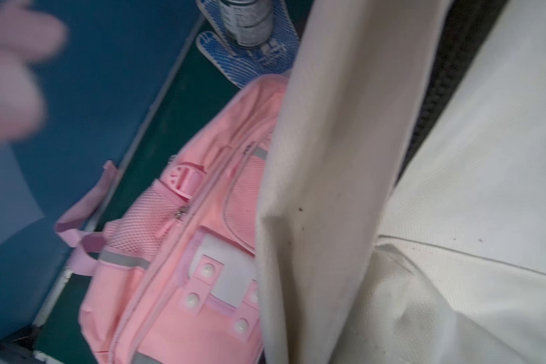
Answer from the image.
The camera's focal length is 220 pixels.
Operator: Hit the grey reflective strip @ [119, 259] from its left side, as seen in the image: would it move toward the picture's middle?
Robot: yes
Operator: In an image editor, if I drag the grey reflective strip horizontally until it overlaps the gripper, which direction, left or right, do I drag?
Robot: right
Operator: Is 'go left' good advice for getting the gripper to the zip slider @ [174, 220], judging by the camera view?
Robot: yes
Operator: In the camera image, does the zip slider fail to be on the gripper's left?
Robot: no
